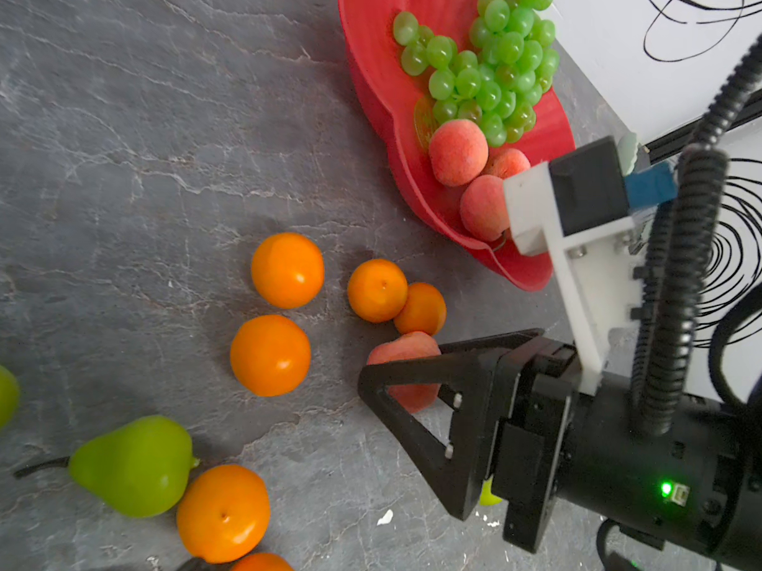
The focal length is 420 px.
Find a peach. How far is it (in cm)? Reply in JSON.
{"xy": [457, 143], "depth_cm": 27.9}
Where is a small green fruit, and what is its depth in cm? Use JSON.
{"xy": [134, 467], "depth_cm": 13.2}
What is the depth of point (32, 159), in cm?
15.0
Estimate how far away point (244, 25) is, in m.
0.221
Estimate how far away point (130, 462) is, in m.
0.132
